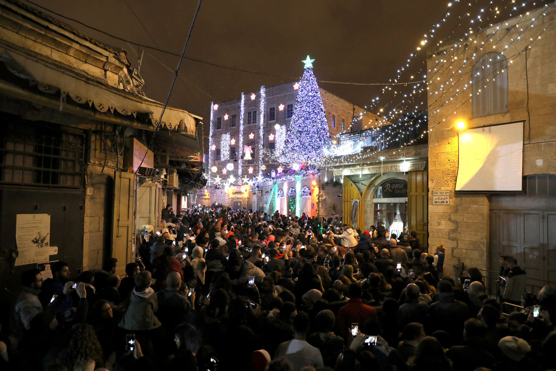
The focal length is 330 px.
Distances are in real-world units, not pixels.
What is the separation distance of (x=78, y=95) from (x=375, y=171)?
44.1 ft

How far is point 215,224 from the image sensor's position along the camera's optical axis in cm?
1500

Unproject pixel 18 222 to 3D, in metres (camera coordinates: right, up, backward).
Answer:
(-4.76, -0.67, -6.10)

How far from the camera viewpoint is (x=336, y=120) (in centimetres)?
4009

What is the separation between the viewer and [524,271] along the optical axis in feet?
21.8

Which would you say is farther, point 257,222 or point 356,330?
point 257,222

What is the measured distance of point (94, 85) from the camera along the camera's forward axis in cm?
602

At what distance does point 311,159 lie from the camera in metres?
23.5

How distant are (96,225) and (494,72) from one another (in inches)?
453

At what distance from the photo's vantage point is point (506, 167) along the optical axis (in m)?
9.25

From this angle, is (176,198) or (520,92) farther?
(176,198)

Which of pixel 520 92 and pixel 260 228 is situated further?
pixel 260 228

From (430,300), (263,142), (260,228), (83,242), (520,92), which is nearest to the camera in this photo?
(430,300)

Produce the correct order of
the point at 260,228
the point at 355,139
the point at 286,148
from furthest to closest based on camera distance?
the point at 286,148, the point at 355,139, the point at 260,228

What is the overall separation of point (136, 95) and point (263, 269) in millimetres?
4541

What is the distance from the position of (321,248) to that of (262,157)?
3632cm

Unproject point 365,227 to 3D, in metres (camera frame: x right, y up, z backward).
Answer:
(4.69, -2.24, -17.84)

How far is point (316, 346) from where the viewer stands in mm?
3725

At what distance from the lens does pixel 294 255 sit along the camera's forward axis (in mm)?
9367

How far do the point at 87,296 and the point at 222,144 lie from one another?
44773 millimetres

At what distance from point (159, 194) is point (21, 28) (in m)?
9.42

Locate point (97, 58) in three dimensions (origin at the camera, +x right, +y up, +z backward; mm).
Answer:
(-4624, 3268, -8562)

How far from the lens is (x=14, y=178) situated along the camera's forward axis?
6.14 m
